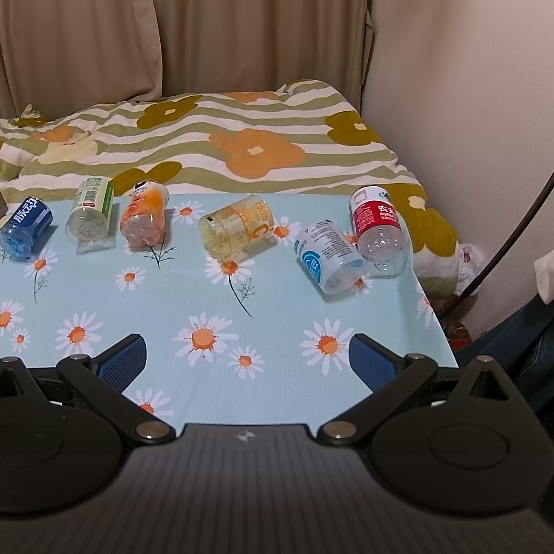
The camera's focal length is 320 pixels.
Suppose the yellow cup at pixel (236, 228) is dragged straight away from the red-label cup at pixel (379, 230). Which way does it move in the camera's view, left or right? left
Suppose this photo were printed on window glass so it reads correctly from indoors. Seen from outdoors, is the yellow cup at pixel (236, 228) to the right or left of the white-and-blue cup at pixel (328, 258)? right
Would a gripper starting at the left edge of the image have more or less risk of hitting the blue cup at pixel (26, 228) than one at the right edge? more
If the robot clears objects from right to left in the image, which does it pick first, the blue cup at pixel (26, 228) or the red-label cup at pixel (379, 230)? the red-label cup
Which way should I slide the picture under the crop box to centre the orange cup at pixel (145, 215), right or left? right
